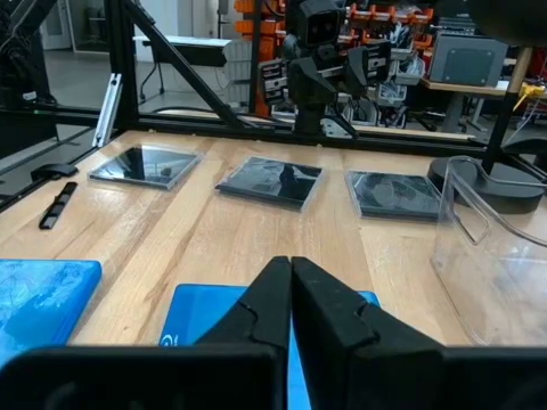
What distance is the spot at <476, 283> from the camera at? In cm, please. 31.2cm
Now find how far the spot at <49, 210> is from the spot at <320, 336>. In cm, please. 44.7cm
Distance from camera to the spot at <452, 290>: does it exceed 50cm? no
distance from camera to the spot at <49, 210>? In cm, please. 42.5cm
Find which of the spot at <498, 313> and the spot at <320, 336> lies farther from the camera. the spot at <498, 313>
